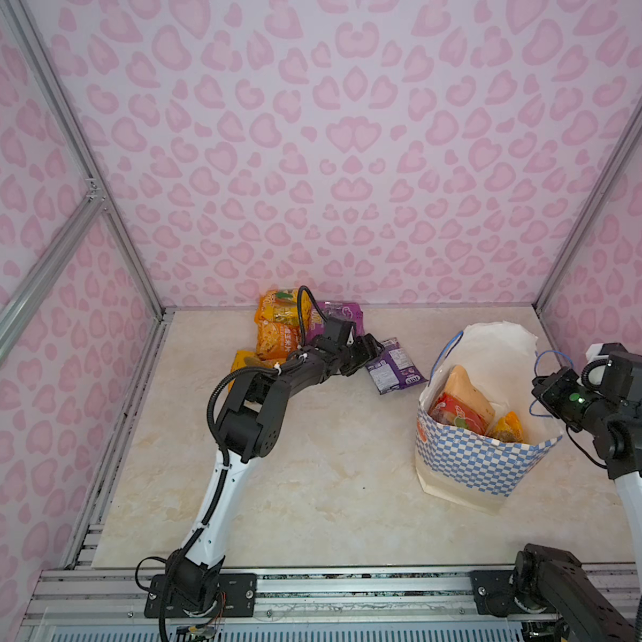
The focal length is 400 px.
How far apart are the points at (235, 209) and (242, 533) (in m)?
0.76
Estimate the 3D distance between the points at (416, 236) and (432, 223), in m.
0.05
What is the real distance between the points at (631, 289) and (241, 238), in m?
0.96
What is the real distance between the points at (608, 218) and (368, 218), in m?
0.58
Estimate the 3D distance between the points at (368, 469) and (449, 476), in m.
0.19
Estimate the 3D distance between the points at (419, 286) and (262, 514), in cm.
77.2
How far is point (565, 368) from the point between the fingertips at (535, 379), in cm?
10.9
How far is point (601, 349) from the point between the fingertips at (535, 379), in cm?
12.0
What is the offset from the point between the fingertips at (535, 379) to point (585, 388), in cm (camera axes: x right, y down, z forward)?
1.1, 0.2, -12.3
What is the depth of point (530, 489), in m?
0.88
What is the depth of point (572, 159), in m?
0.93
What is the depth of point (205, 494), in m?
0.65
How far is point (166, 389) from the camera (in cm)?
104.7
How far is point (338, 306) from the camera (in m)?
1.15
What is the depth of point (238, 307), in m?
1.24
